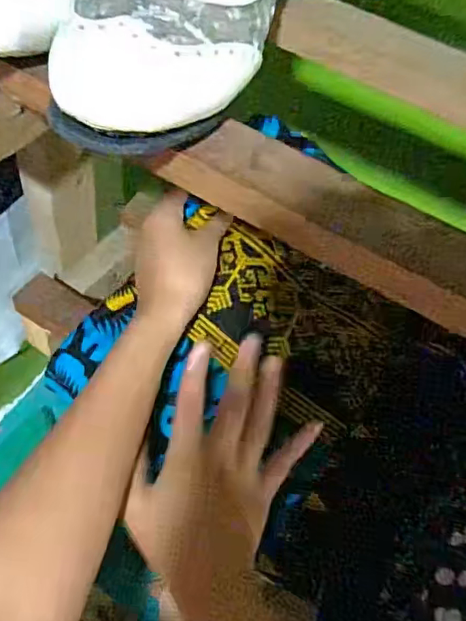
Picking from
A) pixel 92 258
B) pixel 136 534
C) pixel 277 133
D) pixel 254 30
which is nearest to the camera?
pixel 254 30

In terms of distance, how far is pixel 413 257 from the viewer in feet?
0.812

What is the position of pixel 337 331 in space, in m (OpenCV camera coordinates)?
(0.074, 0.016, 0.421)

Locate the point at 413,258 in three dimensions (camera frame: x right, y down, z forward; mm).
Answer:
(75, -21, 248)

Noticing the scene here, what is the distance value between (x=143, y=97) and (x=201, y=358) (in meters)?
0.178

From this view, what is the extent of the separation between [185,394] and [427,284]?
165mm

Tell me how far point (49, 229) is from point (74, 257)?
0.180 feet

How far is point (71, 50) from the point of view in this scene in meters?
0.209

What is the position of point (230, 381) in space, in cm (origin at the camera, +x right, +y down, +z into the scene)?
(-0.3, 4.7, 35.5)

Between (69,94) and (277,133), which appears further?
(277,133)

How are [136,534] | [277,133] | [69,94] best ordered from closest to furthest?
1. [69,94]
2. [136,534]
3. [277,133]

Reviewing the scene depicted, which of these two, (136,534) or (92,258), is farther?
(92,258)

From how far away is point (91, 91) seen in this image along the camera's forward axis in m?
0.211

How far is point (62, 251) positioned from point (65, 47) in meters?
0.331

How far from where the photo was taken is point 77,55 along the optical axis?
209mm

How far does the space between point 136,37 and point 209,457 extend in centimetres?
23.9

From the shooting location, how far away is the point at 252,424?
1.154 feet

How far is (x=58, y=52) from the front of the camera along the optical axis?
210mm

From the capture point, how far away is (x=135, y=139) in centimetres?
22.5

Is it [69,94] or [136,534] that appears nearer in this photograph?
[69,94]

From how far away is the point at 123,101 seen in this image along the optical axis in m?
0.214

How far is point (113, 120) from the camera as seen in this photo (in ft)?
0.704
